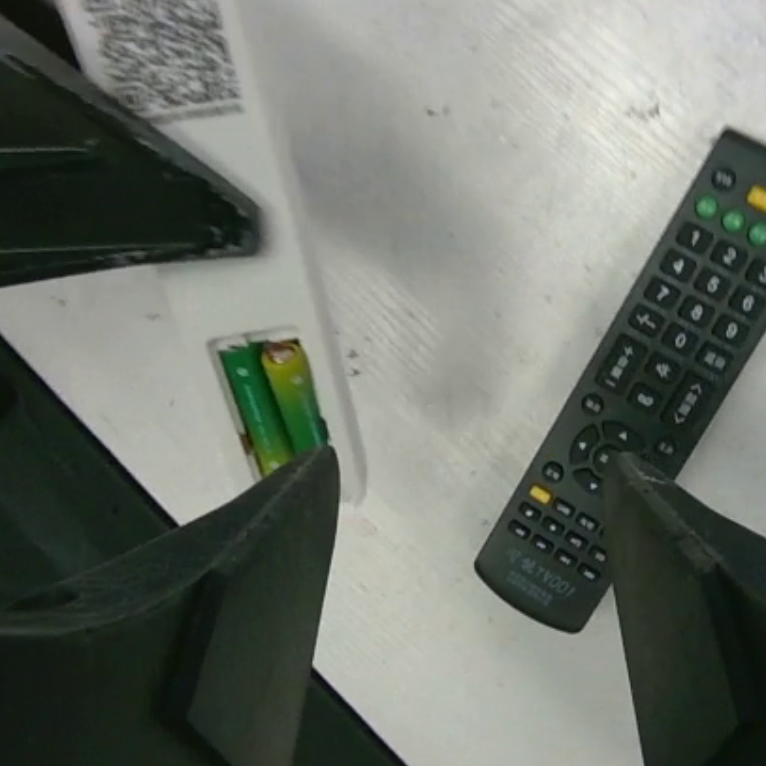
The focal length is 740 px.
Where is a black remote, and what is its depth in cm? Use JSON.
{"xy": [748, 224], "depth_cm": 24.8}
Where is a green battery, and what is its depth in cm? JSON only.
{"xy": [247, 379], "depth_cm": 19.0}
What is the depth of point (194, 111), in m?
0.156
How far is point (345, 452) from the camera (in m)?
0.205
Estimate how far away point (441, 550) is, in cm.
30.5
